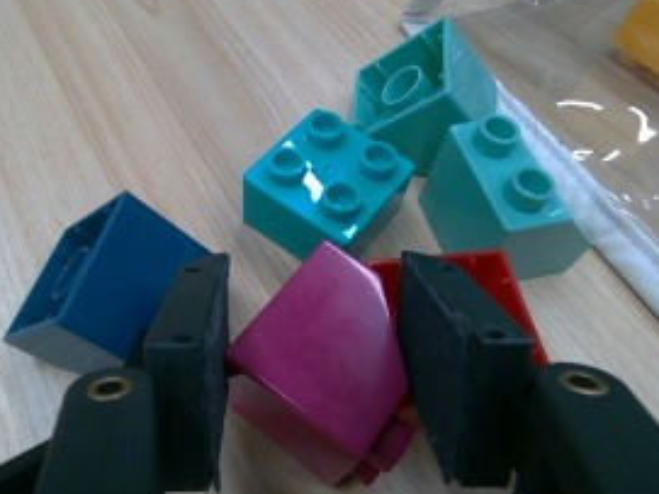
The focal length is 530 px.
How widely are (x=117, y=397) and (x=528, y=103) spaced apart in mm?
164

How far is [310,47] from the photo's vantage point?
0.611 feet

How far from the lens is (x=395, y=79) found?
15.7 cm

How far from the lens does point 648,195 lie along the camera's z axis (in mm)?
167

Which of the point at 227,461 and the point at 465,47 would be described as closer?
the point at 227,461

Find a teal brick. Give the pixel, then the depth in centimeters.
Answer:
(322, 186), 12.9 centimeters

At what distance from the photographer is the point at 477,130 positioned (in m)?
0.13

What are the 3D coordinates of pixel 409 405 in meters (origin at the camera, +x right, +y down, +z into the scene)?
(0.013, 0.026, 0.089)

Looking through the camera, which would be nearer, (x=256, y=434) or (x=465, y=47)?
(x=256, y=434)

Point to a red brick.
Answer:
(499, 288)

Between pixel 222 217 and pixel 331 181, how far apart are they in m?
0.03

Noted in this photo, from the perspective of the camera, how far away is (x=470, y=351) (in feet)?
0.24

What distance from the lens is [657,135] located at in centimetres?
18.2

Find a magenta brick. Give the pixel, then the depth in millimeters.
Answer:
[322, 356], 87 millimeters

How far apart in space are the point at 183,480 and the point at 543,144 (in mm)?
140

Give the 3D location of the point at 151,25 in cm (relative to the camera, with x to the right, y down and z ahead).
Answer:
(-6.3, -7.9, 18.3)

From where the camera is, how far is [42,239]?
132mm

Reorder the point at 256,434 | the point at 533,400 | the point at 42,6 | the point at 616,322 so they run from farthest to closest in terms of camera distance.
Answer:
the point at 42,6, the point at 616,322, the point at 256,434, the point at 533,400

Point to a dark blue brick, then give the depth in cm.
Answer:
(103, 278), 9.8 cm

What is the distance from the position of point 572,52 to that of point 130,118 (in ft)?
0.51

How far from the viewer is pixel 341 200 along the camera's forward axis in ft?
0.42
